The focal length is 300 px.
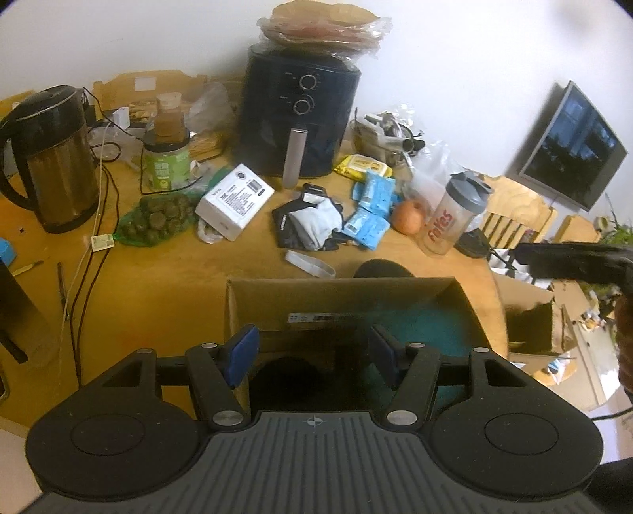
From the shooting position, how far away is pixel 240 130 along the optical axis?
565 millimetres

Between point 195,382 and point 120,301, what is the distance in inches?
15.05

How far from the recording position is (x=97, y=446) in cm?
3.9

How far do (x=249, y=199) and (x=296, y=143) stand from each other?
14.0 centimetres

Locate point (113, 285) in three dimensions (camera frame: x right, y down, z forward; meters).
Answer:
(-0.306, 0.036, 0.371)

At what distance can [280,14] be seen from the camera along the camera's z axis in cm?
38.6

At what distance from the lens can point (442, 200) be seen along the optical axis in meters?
0.518

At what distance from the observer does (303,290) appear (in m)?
0.271

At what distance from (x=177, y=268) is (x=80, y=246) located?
0.200 meters

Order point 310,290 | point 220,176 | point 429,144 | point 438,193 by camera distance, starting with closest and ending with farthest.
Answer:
1. point 310,290
2. point 220,176
3. point 438,193
4. point 429,144

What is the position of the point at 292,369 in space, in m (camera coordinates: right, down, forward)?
(-0.027, 0.135, 0.353)

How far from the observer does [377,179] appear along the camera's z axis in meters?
0.649

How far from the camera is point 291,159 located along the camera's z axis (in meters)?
0.533

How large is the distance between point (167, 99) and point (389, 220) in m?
0.513

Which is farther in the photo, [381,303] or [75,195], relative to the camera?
[75,195]

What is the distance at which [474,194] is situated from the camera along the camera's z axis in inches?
18.19

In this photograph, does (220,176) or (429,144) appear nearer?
(220,176)

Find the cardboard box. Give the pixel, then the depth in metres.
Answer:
(253,301), 0.266 metres
